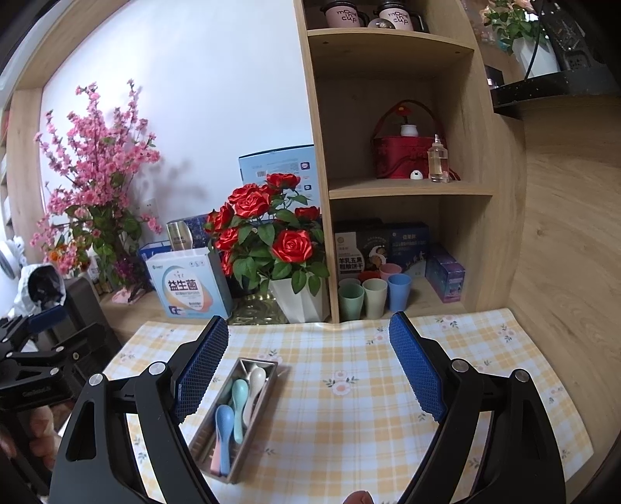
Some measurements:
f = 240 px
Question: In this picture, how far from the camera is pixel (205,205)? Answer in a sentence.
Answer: The distance from the camera to pixel (205,205) comes out to 0.909 m.

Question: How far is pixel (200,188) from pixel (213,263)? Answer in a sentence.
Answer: The vector from pixel (200,188) to pixel (213,263) has a length of 0.382 m.

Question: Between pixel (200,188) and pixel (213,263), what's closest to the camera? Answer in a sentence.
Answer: Comparing pixel (200,188) with pixel (213,263), the nearer to the camera is pixel (213,263).

